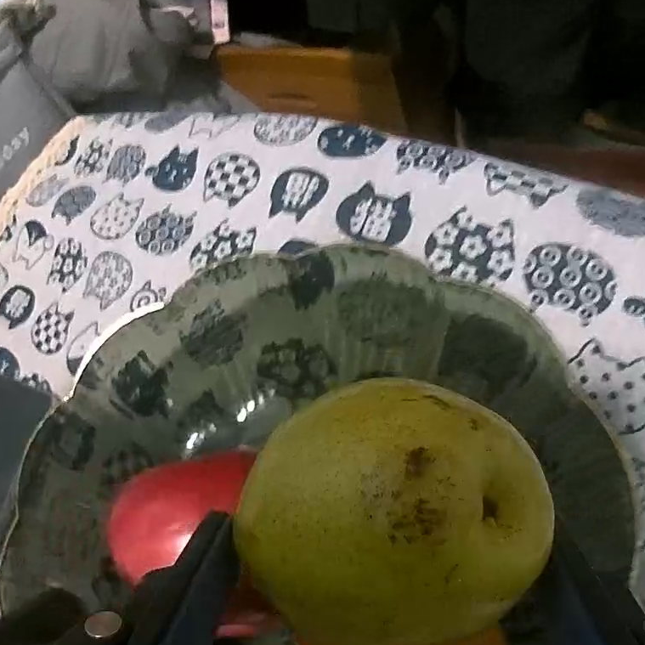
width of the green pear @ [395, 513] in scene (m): 0.058
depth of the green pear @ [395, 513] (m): 0.081
